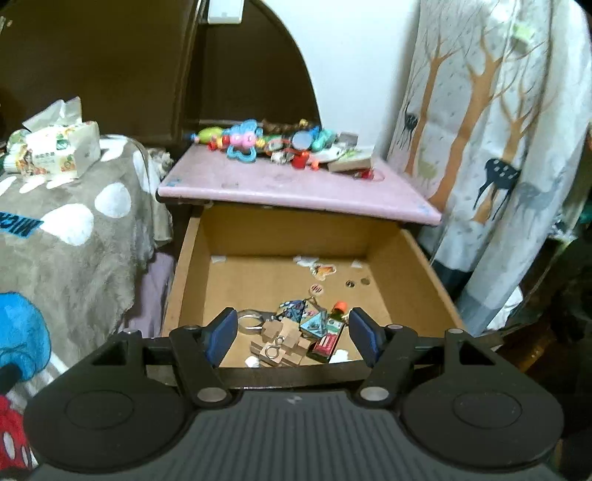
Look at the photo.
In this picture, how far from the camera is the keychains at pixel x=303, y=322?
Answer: Approx. 0.387 meters
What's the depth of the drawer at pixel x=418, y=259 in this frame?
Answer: Approx. 0.409 meters
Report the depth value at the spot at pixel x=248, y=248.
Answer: Approx. 0.556 meters
